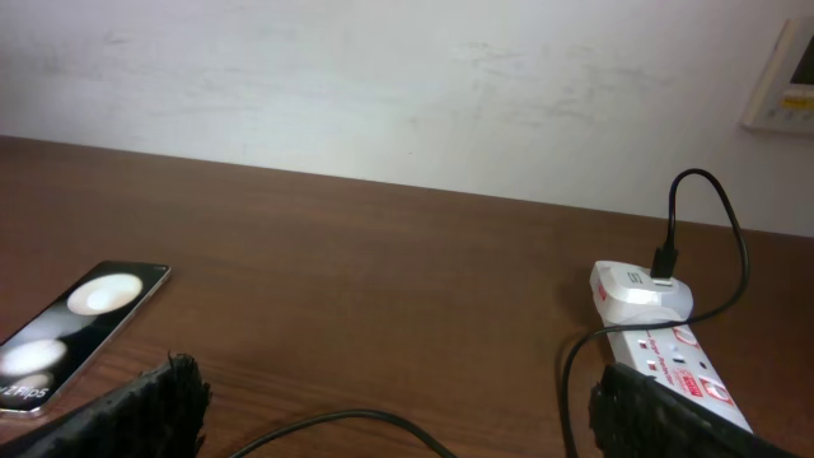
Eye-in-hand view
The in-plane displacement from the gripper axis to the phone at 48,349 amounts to 270 mm left and 142 mm down.
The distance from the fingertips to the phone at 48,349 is 349 mm.
